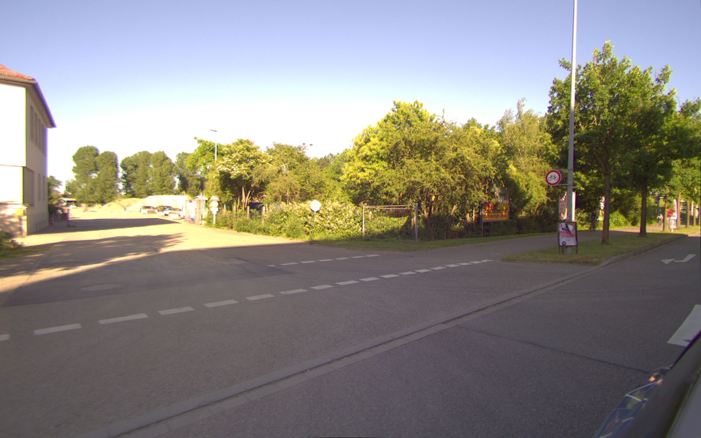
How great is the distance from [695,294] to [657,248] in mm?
12573

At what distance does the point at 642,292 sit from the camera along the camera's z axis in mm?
7133

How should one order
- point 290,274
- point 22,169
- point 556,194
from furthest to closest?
point 556,194
point 22,169
point 290,274

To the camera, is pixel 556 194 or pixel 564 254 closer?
pixel 564 254

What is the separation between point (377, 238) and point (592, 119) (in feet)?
38.9

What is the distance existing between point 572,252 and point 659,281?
5.13m

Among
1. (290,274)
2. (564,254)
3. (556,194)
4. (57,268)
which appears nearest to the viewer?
(290,274)

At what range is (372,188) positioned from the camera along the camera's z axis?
85.0 ft

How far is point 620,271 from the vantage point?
388 inches

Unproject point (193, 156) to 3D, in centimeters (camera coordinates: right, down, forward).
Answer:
(-1518, -558, 3607)

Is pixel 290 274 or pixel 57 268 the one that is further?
pixel 57 268

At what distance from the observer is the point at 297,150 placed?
104ft

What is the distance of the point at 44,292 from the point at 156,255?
5.78m

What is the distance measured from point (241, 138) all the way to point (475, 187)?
56.9 feet

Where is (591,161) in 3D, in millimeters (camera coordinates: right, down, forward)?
(12703, -2653, 18718)

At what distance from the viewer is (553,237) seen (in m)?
19.9

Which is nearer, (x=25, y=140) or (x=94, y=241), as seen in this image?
(x=94, y=241)

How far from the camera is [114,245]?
1483 centimetres

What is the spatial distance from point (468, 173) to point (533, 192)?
9.63 metres

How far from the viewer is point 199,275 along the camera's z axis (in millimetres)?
8158

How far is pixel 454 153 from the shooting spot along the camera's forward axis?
19.0 metres

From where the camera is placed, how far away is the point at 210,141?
108 feet

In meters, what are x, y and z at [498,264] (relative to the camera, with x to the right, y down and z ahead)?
(4.52, 1.41, 10.75)
